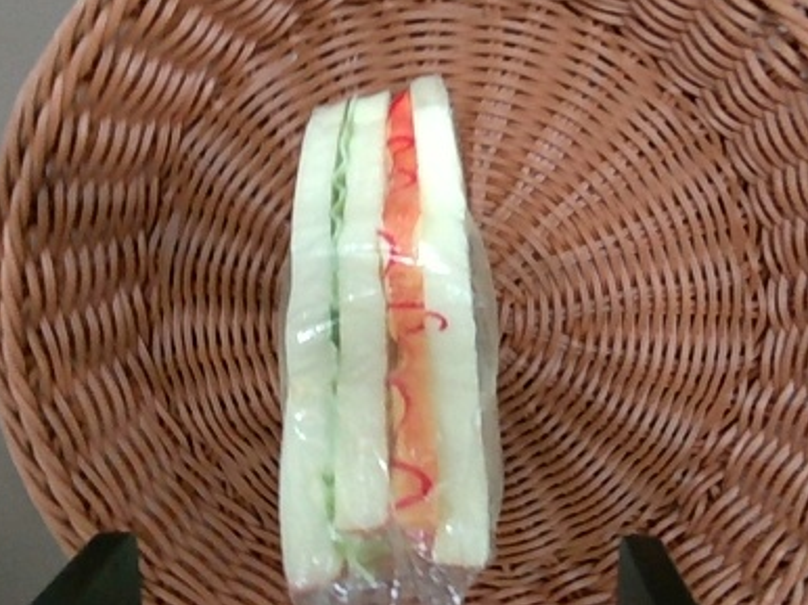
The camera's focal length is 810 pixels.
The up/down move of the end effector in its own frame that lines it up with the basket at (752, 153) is 7.9 cm up.
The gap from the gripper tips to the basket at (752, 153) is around 18.0 cm.
